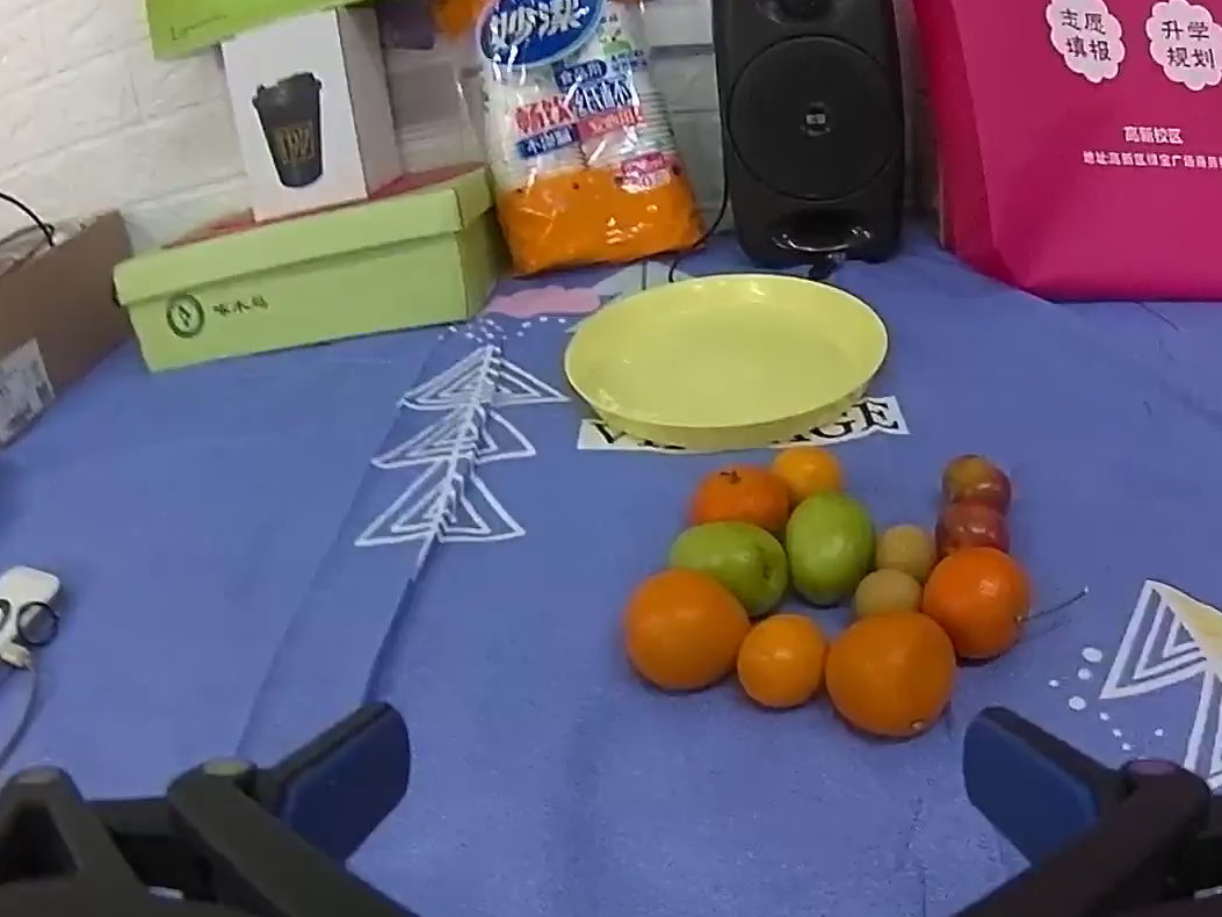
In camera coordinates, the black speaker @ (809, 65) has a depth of 527 millimeters.
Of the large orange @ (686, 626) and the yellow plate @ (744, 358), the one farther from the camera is the yellow plate.
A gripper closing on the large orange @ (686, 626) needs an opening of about 42 millimeters.
